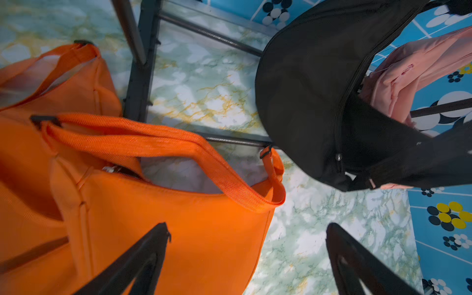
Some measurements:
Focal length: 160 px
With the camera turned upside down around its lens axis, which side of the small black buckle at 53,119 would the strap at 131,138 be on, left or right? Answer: left
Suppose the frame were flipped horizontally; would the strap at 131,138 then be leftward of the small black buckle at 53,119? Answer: yes
